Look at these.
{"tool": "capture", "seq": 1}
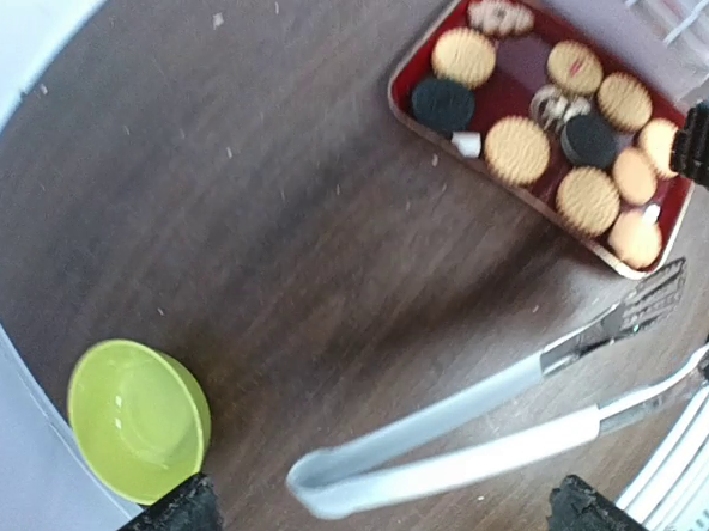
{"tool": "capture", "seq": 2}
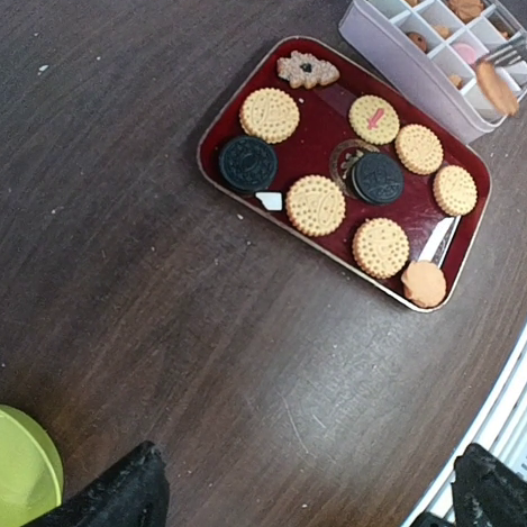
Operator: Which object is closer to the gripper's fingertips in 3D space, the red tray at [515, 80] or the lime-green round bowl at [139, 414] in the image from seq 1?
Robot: lime-green round bowl
